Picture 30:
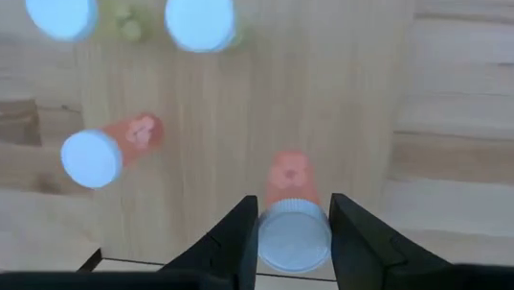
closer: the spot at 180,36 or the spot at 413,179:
the spot at 180,36
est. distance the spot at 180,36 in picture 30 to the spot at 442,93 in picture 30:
7.5 inches
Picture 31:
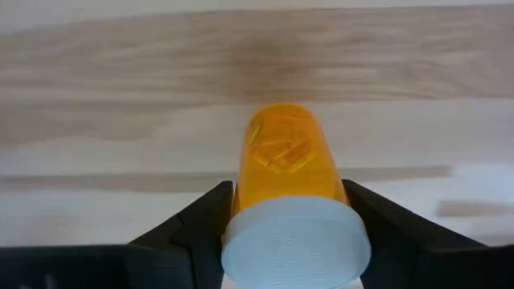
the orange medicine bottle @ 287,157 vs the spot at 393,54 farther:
the spot at 393,54
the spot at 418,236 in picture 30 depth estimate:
9.8 inches
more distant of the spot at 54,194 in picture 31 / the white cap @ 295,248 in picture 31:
the spot at 54,194 in picture 31
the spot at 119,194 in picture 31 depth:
6.9 inches
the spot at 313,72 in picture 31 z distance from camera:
5.3 inches
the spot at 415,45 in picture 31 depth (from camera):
5.0 inches
